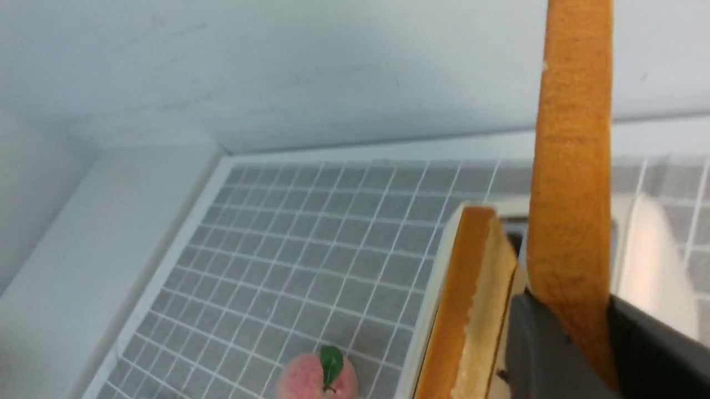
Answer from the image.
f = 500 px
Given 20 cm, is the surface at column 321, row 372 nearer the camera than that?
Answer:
Nope.
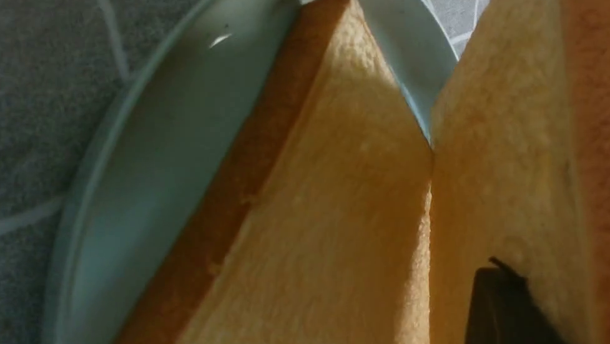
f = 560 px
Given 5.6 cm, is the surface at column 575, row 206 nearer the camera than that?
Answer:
Nope.
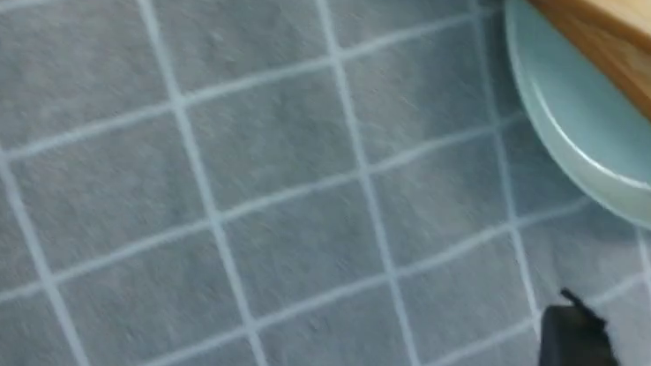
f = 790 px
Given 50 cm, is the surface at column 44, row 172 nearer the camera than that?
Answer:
Yep.
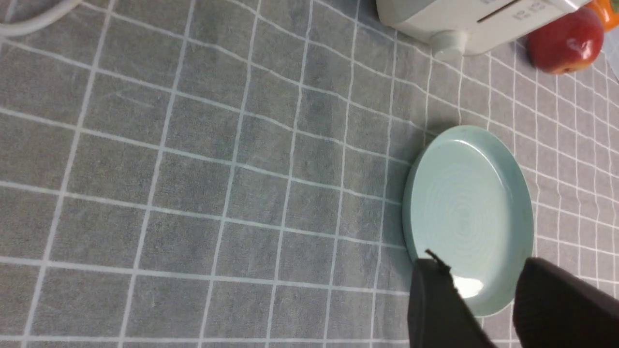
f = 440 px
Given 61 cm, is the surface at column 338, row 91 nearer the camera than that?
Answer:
Yep.
